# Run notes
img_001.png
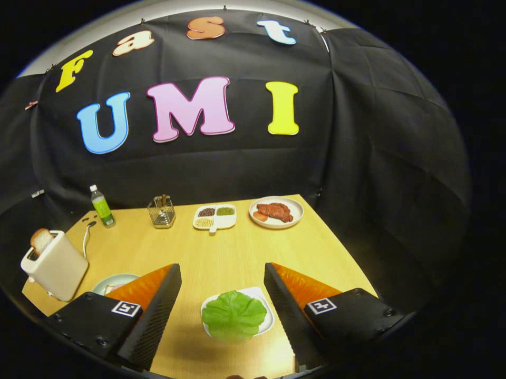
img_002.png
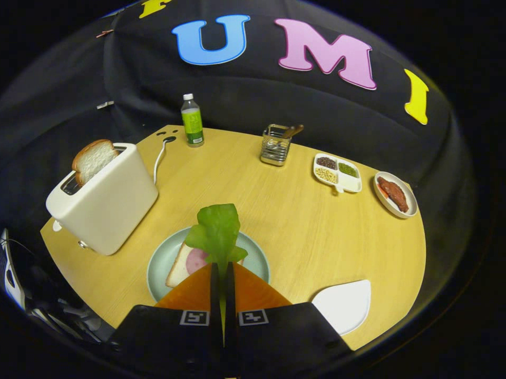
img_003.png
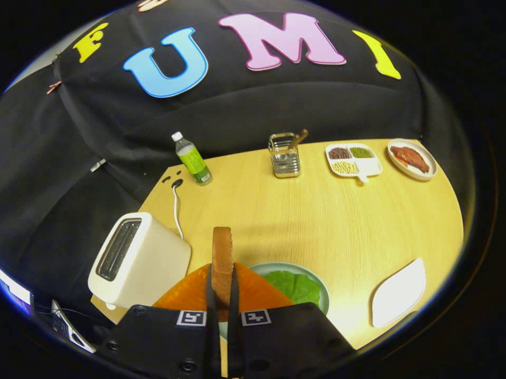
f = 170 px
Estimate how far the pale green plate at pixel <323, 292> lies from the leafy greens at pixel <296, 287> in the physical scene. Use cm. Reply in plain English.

The vector from the leafy greens at pixel <296, 287> to the pale green plate at pixel <323, 292> has a length of 4.9 centimetres.

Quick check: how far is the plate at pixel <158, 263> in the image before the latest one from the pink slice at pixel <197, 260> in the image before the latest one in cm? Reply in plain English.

A string stretched from the plate at pixel <158, 263> in the image before the latest one to the pink slice at pixel <197, 260> in the image before the latest one would measure 7.1 centimetres.

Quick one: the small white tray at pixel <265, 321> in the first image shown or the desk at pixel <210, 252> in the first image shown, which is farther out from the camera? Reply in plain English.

For the desk at pixel <210, 252> in the first image shown versus the small white tray at pixel <265, 321> in the first image shown, the deeper object is the desk.

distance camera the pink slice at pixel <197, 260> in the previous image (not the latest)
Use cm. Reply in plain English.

The pink slice at pixel <197, 260> in the previous image (not the latest) is at a depth of 24.2 centimetres.

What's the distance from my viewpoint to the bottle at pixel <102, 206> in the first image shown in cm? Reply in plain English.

The depth at the bottle at pixel <102, 206> in the first image shown is 50.4 centimetres.

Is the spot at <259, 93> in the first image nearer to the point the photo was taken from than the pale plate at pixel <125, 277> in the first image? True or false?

false

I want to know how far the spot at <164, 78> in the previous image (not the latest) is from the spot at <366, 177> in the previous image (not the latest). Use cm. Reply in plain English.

The 3D distance between the spot at <164, 78> in the previous image (not the latest) and the spot at <366, 177> in the previous image (not the latest) comes to 93.9 centimetres.

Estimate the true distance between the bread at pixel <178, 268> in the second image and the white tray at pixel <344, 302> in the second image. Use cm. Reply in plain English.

The bread at pixel <178, 268> in the second image and the white tray at pixel <344, 302> in the second image are 30.3 centimetres apart.

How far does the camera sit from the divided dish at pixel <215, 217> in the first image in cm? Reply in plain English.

The camera is separated from the divided dish at pixel <215, 217> in the first image by 60.5 centimetres.

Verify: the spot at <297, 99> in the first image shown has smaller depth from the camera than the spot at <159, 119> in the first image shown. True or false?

false

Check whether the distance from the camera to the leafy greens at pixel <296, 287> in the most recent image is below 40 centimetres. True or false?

true

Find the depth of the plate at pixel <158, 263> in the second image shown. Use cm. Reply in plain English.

The camera is separated from the plate at pixel <158, 263> in the second image shown by 23.3 centimetres.

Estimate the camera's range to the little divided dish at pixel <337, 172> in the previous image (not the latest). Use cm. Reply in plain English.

The distance from the camera to the little divided dish at pixel <337, 172> in the previous image (not the latest) is 46.6 centimetres.

